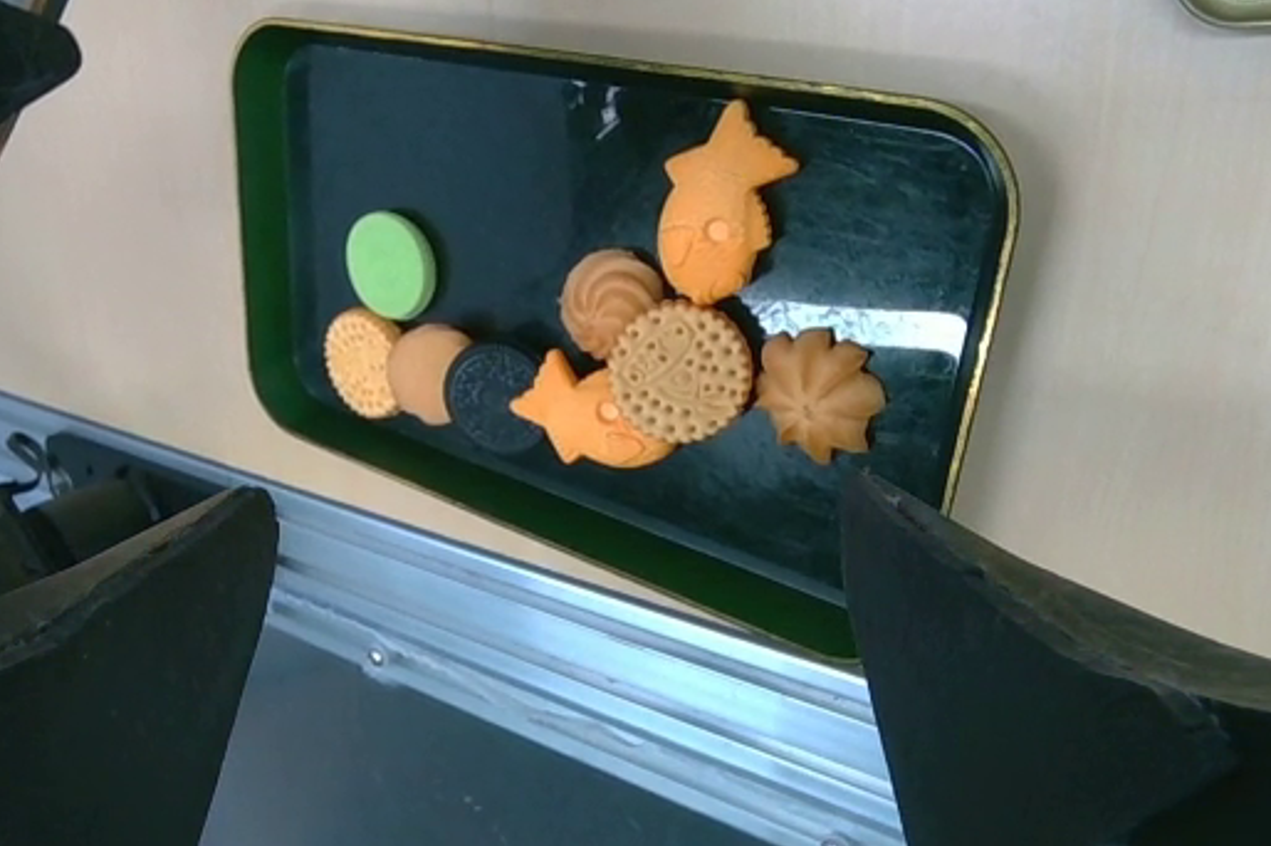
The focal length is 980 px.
Query: Find the true width of the black gold-rimmed tray at (x=525, y=154).
Result: The physical width of the black gold-rimmed tray at (x=525, y=154) comes out to 18.0cm.
Query: Between the green round at (x=389, y=248) and the black gold-rimmed tray at (x=525, y=154), what's the distance?
Result: The Euclidean distance from the green round at (x=389, y=248) to the black gold-rimmed tray at (x=525, y=154) measures 7.6cm.
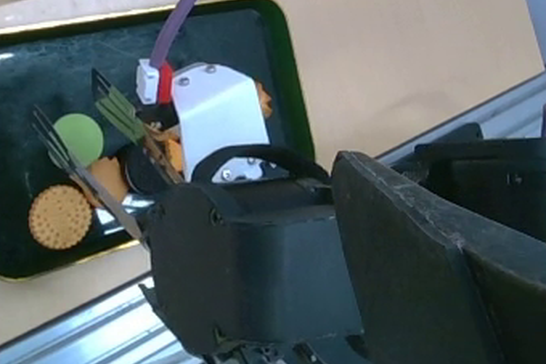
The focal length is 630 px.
Query: Find the true width of the orange cookie at (x=61, y=212).
Result: The physical width of the orange cookie at (x=61, y=212) comes out to 4.8cm.
